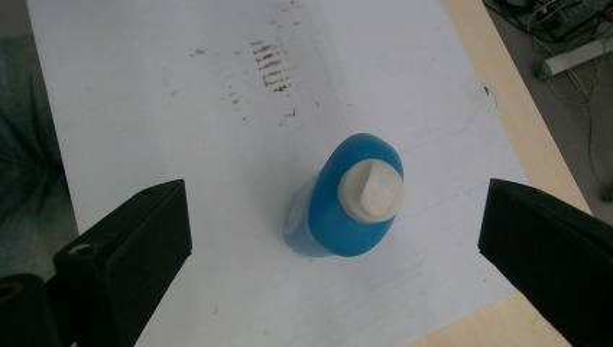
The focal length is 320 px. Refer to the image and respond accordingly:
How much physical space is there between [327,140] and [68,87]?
0.940 ft

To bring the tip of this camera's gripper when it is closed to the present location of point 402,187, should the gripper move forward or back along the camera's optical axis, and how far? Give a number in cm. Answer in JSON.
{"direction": "forward", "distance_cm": 4.7}

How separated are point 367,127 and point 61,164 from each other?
1.515ft

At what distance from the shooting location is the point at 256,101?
364 mm

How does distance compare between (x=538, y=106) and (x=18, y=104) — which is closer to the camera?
(x=18, y=104)

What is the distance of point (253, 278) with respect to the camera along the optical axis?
320 millimetres

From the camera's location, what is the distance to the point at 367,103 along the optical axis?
0.386 metres

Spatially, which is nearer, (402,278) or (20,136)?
(402,278)

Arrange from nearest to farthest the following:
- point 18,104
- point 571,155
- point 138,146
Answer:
1. point 138,146
2. point 18,104
3. point 571,155

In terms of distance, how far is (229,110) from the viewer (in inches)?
14.02

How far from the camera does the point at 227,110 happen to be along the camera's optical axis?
35.6cm

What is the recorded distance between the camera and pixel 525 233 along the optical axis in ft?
0.264

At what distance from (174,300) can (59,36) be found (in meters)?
0.312

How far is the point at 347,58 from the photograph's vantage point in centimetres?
39.6

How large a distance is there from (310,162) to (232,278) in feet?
0.486

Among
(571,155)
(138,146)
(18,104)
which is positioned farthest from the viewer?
(571,155)

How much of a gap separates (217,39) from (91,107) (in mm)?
157

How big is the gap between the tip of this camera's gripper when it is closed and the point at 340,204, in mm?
59

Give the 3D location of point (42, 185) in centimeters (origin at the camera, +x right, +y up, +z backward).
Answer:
(-37.3, -1.8, -44.1)

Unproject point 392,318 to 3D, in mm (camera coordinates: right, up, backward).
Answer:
(92, -155, -333)

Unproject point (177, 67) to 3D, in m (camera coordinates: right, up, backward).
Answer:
(-0.147, 0.121, -0.358)

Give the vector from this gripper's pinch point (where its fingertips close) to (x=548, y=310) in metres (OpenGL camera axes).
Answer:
(0.050, -0.026, 0.037)

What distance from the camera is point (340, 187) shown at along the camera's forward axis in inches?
6.51

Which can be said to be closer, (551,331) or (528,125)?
(551,331)

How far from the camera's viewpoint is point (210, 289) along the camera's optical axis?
1.023 feet

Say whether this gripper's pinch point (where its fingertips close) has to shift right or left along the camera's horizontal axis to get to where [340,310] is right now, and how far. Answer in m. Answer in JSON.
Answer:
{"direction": "right", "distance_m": 0.027}

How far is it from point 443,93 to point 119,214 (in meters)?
0.416
